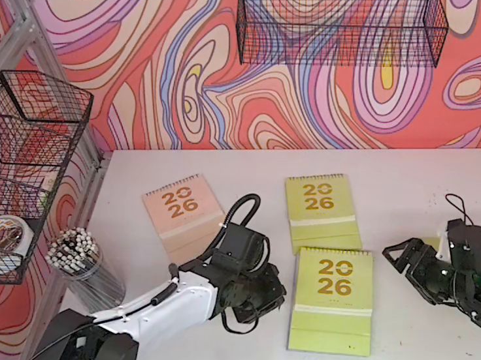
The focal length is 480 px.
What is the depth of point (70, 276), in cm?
83.5
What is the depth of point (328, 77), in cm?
110.5
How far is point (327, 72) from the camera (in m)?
1.093
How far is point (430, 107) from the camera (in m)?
1.163
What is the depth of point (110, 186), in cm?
118.6
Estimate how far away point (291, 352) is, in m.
0.891
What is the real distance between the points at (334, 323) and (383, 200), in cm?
34.8
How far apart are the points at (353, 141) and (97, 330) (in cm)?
88.2
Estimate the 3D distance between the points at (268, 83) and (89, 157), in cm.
51.1
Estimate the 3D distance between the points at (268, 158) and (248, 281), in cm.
55.2
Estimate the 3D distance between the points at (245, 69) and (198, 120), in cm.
19.4
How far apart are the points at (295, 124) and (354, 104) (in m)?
0.155
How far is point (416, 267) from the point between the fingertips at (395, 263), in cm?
11.1
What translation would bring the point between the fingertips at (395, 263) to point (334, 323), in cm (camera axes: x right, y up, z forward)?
-11.5, -11.3, -0.2
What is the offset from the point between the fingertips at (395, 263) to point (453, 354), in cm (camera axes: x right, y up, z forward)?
10.7, -16.9, -1.2
